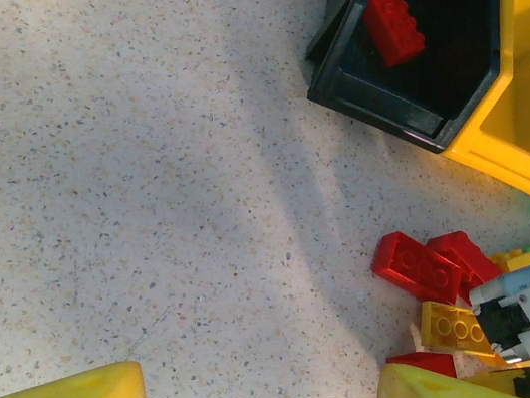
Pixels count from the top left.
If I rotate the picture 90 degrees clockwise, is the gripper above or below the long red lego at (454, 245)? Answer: above
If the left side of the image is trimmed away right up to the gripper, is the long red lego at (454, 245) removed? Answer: no
